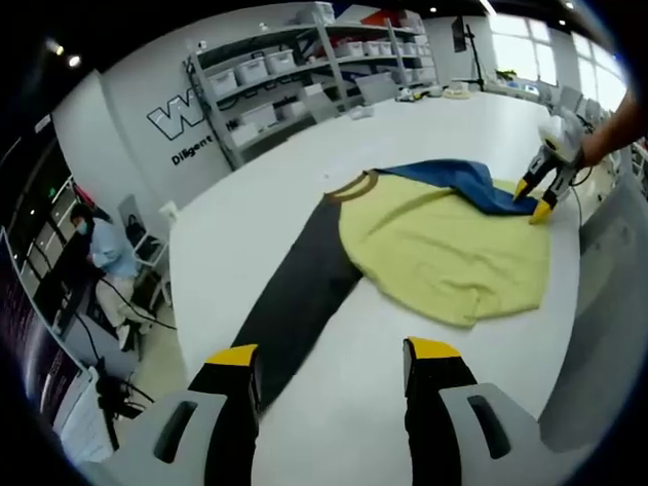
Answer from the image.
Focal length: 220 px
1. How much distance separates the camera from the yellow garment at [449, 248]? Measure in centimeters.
Close to 26.9 cm.
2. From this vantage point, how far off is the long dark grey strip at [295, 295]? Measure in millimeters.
It's about 300 mm away.
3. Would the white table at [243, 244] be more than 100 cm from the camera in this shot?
No.
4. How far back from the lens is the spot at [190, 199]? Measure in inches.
It's roughly 86.0 in from the lens.
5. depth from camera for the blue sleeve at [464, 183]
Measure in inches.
12.5 in from the camera.
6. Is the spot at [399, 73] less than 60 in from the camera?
No.
